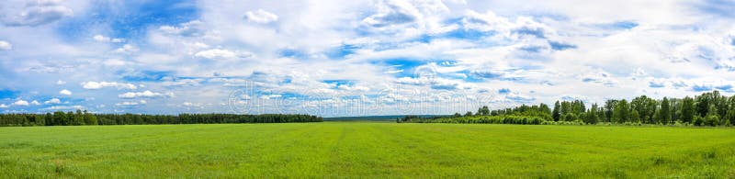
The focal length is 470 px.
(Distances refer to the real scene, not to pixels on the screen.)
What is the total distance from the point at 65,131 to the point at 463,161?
254 feet

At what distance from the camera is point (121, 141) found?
45.1m

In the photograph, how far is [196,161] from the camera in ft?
85.9

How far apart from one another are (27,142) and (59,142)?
3.40 metres

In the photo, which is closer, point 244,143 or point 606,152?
point 606,152

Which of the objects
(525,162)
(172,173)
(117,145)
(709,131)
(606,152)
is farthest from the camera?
(709,131)

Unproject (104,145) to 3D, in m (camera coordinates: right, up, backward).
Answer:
(-21.94, -4.67, -39.38)

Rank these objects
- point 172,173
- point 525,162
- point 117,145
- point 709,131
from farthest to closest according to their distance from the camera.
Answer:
point 709,131, point 117,145, point 525,162, point 172,173

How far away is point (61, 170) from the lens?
21516mm

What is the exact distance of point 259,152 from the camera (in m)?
31.4

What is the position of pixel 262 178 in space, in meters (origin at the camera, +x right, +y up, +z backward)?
(-4.36, -3.70, -19.59)

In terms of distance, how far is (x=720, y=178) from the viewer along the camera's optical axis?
18.2m

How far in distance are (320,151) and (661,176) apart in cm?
1986

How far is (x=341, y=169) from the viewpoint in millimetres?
22484

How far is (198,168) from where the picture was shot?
76.5 feet

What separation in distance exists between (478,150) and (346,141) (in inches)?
552

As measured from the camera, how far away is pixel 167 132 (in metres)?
71.2

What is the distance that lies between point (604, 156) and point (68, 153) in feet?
114

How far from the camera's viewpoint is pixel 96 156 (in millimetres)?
29344

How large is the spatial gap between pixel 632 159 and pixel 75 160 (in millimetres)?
31733

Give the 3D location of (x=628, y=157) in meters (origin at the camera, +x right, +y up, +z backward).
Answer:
(15.18, -3.95, -27.42)

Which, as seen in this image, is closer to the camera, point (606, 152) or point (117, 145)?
point (606, 152)
